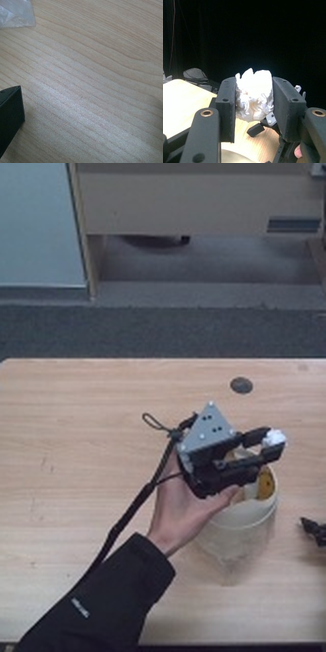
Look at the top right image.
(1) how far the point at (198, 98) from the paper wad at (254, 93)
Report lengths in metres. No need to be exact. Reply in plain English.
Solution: Going straight from the point at (198, 98) to the paper wad at (254, 93) covers 0.42 m.
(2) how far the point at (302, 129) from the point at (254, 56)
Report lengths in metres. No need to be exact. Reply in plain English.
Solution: Going straight from the point at (302, 129) to the point at (254, 56) covers 1.14 m.
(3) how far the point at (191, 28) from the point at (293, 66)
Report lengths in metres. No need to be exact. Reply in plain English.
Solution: Going straight from the point at (191, 28) to the point at (293, 66) covers 0.97 m.
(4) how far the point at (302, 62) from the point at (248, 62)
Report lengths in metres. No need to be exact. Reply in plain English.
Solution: Going straight from the point at (302, 62) to the point at (248, 62) covers 0.43 m.
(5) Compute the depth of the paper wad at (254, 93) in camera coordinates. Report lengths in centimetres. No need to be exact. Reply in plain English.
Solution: The paper wad at (254, 93) appears at a camera distance of 10 cm.
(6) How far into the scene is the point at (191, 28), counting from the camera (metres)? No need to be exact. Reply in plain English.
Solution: The point at (191, 28) sits 1.35 m from the camera.
